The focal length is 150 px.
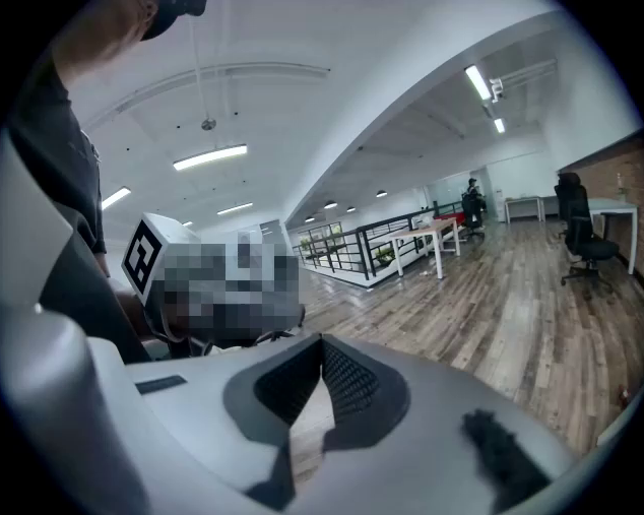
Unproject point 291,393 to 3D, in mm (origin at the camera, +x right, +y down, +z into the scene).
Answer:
(-18, 81, 73)

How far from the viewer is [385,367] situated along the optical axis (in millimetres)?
64

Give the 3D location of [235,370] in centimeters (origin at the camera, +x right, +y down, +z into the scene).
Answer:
(-4.0, 5.2, 5.6)

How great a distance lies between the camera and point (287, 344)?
92 mm

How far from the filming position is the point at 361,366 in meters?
0.069

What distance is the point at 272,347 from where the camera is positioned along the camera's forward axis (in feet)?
0.277

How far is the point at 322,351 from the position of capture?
3.92 inches

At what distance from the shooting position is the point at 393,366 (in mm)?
63

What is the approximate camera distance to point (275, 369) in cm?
6.6

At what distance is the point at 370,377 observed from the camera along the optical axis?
0.062 metres

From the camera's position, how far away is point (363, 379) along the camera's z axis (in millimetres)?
66
